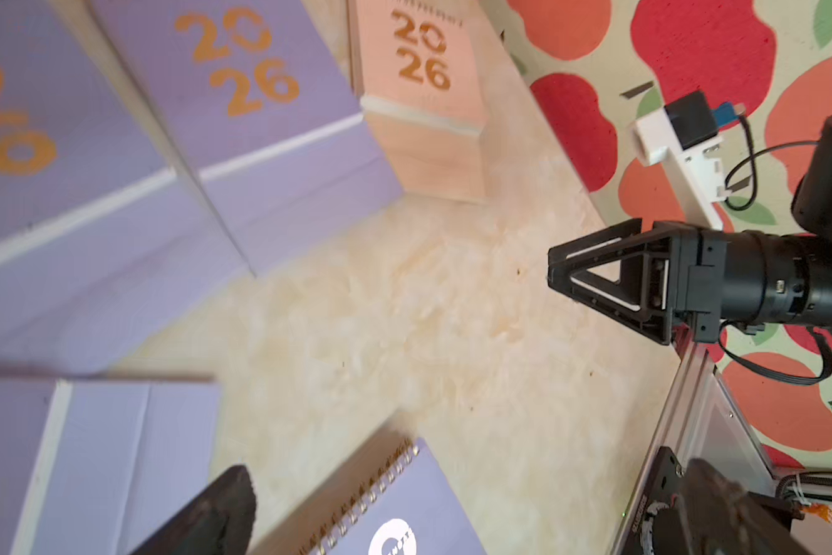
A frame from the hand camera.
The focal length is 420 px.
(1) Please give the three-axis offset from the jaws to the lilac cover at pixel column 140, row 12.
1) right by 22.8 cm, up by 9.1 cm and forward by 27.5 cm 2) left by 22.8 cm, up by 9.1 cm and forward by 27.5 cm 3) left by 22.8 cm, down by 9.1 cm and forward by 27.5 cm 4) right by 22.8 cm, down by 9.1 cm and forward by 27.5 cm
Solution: 2
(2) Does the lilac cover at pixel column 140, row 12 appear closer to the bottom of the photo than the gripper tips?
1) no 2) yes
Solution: 1
